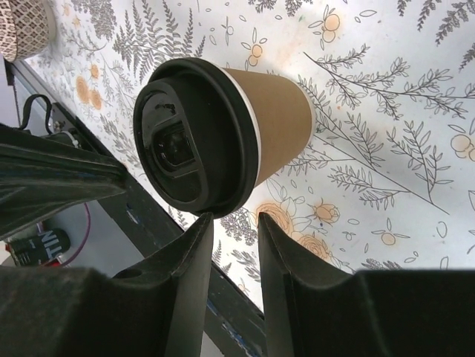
**Question:** Relative to the gripper, how far over to the left or right is the cup at 217,129?
**Answer:** 0.8 cm to the left.

